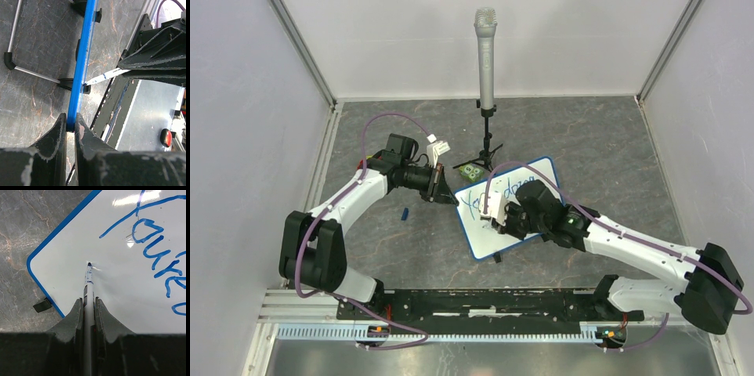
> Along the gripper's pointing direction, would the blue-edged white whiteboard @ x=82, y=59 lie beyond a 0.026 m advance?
Nope
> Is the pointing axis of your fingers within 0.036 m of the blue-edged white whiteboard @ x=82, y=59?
Nope
